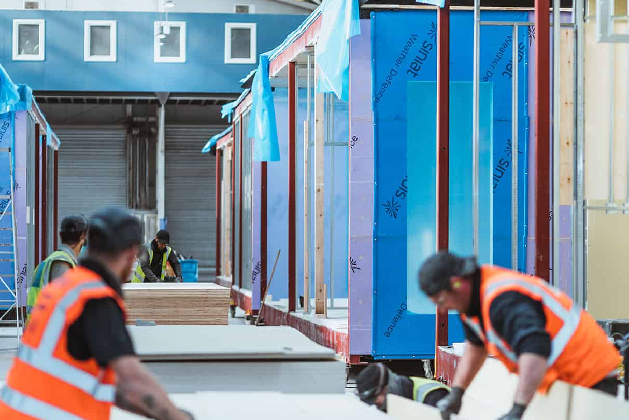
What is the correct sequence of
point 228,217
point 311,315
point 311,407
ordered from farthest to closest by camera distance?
point 228,217
point 311,315
point 311,407

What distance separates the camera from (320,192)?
1442 cm

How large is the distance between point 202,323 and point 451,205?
3204mm

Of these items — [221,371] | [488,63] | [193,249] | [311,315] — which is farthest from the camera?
[193,249]

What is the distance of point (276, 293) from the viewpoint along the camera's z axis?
1961 cm

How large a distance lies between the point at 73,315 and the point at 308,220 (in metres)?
11.6

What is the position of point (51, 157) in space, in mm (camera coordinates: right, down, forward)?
(-7180, -1424, 30439)

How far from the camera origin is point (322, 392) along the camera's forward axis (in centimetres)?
653

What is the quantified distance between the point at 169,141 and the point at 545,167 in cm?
2577

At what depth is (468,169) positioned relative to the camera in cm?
1222

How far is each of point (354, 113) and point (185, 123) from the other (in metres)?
21.8

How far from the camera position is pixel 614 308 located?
34.6ft

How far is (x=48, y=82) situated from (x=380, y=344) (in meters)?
18.3

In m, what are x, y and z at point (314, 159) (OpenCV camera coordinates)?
(0.00, -0.64, 14.23)

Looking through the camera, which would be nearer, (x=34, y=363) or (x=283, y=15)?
(x=34, y=363)

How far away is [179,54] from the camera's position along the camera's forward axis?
28.5 metres

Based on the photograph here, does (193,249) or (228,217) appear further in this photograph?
(193,249)

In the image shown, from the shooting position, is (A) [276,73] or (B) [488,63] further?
(A) [276,73]

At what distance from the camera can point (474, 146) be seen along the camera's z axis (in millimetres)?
9806

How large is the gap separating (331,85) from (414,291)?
7.84ft

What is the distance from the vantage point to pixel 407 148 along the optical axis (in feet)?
39.3

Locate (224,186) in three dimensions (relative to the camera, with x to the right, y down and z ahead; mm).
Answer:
(-2309, -590, 28345)

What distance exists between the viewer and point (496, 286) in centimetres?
496
